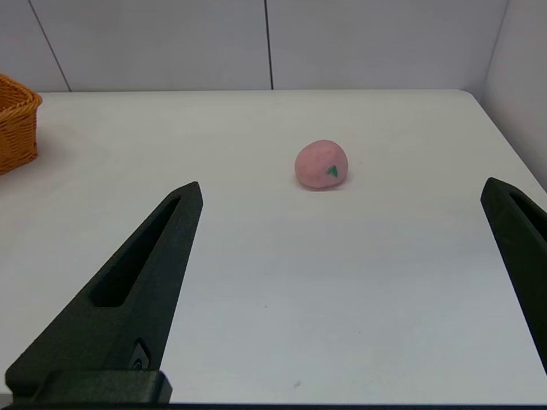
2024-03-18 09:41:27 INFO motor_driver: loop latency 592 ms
What's the z-distance of point 410,99 from the camera, in m?
About 0.607 metres

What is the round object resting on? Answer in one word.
Table

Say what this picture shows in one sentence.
A pink, roundish object with a small green mark sits on a white table in front of two dark gripper fingers, with part of a woven basket at the left edge.

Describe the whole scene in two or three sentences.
A white tabletop is seen between two dark gripper fingers, with a pink, rounded object with a green mark resting on it. Part of an orange-brown woven basket is visible at the left edge. Plain light grey panels stand behind and to the right of the table.

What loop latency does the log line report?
592 ms

